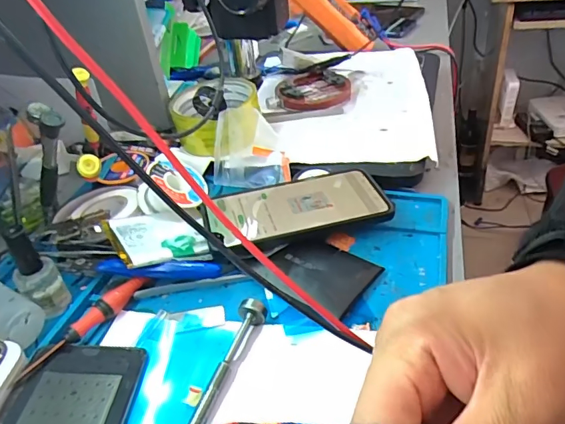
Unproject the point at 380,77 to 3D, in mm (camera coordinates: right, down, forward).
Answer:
(123, -169, 585)

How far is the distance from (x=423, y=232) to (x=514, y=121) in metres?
1.393

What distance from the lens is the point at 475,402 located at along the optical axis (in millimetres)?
156

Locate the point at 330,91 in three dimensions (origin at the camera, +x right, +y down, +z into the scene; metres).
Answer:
(0.055, -0.137, 0.529)

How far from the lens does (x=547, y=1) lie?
1226 mm

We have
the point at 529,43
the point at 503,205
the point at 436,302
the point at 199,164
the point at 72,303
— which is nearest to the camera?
the point at 436,302

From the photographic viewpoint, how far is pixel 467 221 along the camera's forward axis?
1.556 m

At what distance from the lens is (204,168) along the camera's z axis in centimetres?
46.4

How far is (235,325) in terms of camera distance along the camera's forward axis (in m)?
0.320

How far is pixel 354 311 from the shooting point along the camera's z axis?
32.2 centimetres

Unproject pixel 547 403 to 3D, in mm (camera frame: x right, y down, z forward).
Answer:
(84, 61, 148)

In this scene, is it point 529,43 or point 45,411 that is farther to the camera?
point 529,43

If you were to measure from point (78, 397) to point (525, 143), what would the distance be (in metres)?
1.590

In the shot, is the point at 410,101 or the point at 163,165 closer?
the point at 163,165

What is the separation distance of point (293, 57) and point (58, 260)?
0.372 meters

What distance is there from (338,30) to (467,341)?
0.579 metres

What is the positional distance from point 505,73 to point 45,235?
157.8cm

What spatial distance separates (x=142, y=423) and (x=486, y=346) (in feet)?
0.658

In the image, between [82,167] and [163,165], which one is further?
[163,165]

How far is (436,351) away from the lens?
6.52 inches

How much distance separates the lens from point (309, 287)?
33.0cm

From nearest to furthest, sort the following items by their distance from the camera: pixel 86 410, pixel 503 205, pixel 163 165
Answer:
1. pixel 86 410
2. pixel 163 165
3. pixel 503 205

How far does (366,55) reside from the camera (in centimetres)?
62.7
